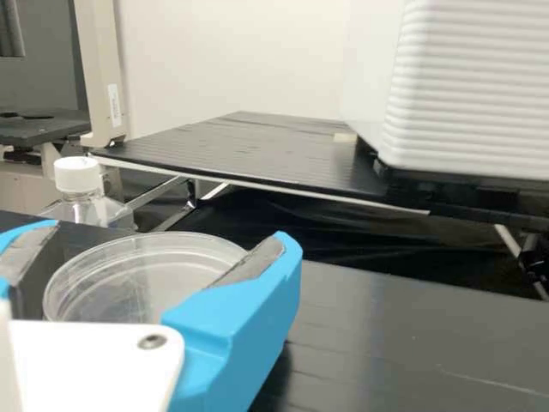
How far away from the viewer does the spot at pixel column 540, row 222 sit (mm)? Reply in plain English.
Approximately 341 mm.
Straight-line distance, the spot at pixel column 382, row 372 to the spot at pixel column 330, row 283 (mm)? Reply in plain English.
Looks like 66 mm.
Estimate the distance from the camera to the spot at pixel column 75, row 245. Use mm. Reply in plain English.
247 mm from the camera.
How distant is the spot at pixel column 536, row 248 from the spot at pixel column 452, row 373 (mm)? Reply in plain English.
Roughly 524 mm.
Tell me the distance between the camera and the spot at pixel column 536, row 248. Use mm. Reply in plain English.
It's 580 mm away.
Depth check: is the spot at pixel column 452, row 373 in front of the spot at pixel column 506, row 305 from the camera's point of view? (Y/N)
Y.
